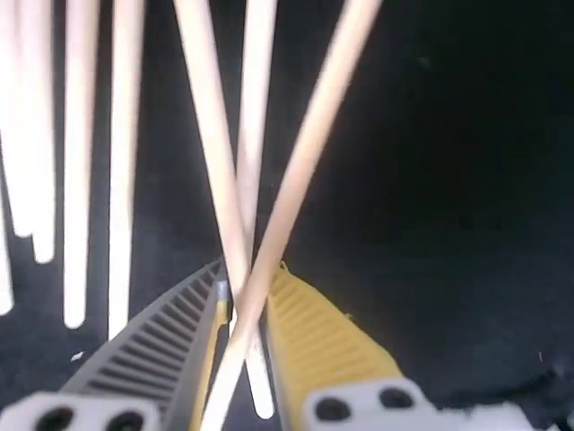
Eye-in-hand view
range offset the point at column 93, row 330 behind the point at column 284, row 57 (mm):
44
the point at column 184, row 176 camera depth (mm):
120
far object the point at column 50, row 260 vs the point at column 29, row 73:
point at column 50, row 260
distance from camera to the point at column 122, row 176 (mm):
118
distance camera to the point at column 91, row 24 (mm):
97
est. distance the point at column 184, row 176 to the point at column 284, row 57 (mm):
44
